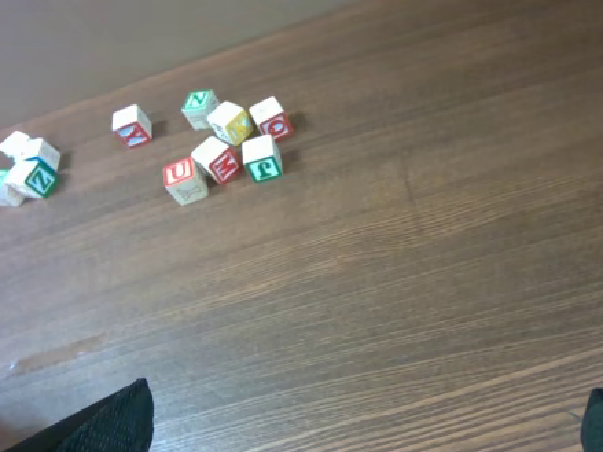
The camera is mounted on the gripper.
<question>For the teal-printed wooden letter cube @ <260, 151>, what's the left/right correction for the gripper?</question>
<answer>Left 10.5 cm</answer>
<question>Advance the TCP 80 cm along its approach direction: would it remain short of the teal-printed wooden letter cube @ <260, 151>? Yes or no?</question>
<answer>No</answer>
